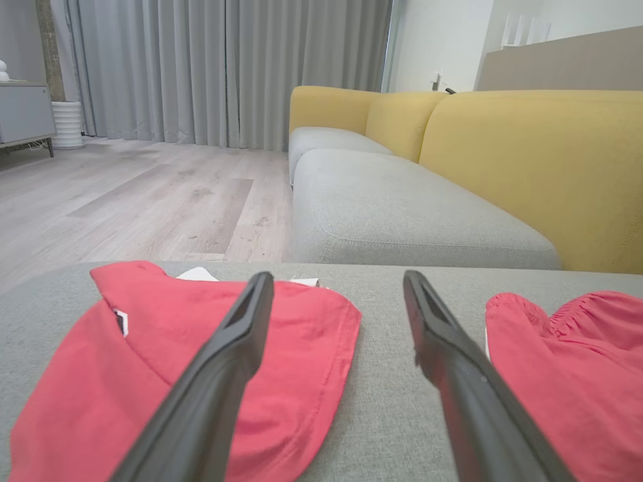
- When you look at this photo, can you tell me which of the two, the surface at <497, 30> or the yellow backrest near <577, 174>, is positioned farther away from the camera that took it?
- the surface at <497, 30>
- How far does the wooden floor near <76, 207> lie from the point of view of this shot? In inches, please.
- 60.5 inches
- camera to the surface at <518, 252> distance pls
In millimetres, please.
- 652 millimetres
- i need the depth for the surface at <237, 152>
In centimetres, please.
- 323.3 centimetres
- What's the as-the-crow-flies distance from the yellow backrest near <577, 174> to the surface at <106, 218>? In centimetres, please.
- 167.5 centimetres
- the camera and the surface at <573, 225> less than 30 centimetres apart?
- nope
